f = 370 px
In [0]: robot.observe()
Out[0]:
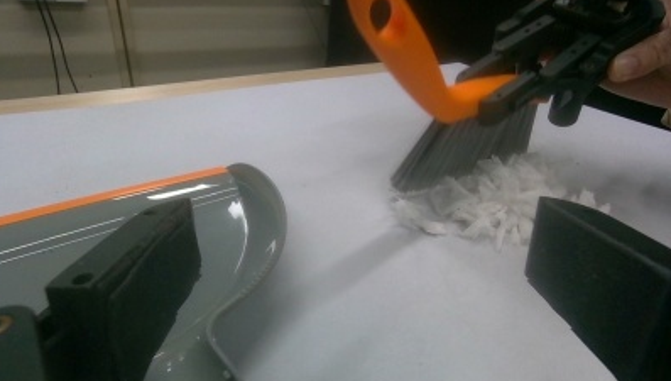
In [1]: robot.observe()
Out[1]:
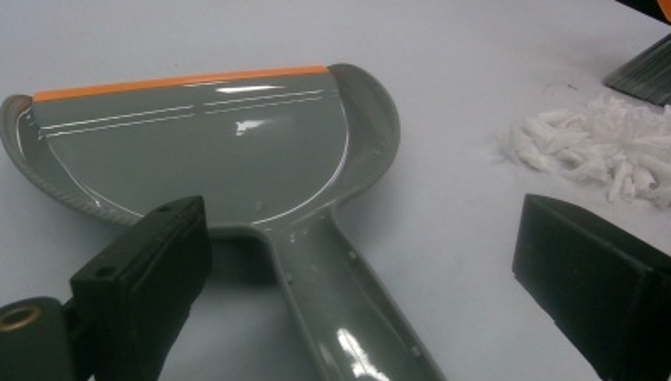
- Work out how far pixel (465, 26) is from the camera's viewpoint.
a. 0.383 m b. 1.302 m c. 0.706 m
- a.
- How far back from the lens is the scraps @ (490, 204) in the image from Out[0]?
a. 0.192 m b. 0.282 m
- b.
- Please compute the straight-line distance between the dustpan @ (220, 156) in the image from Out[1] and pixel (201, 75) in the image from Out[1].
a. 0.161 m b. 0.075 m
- b.
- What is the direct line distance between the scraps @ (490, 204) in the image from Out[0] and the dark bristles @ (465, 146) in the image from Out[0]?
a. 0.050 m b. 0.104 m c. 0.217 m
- a.
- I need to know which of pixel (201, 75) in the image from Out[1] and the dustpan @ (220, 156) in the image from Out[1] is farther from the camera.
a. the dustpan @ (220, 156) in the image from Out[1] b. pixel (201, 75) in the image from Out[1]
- b.
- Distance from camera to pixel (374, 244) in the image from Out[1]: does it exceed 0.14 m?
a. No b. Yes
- b.
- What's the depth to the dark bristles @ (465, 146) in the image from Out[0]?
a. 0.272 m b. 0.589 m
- a.
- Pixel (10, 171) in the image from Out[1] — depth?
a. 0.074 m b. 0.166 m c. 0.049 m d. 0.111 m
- b.
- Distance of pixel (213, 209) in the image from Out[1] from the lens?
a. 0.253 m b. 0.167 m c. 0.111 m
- b.
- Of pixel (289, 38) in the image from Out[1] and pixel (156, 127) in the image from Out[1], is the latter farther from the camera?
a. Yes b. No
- b.
